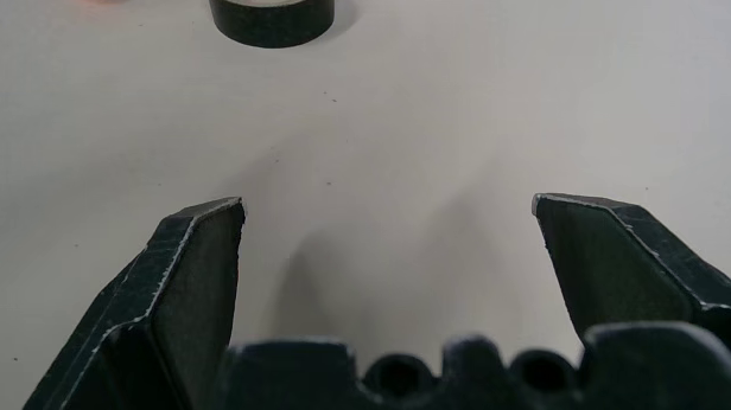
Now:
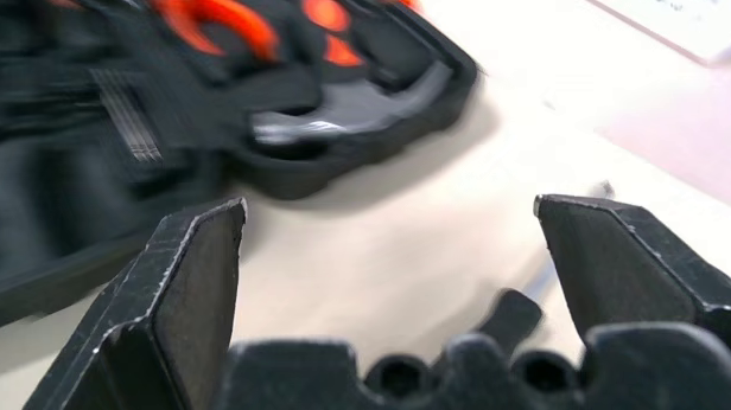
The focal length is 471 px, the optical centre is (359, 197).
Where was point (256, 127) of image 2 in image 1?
out of view
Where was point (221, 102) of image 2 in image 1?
out of view
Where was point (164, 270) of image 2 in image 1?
on the gripper
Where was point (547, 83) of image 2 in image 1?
out of view
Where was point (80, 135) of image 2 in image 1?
out of view
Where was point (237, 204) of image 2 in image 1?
on the gripper
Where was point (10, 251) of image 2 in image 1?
out of view
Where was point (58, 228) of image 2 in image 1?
out of view
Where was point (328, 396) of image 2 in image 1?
on the gripper
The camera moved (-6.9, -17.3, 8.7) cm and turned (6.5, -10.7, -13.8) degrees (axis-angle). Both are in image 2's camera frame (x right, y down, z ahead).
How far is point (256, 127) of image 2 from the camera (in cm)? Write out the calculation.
Same point in image 1: out of view, so can't triangulate
Depth ~ 21.2 cm
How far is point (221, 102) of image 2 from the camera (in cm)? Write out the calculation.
Same point in image 1: out of view, so can't triangulate
Depth ~ 22.1 cm
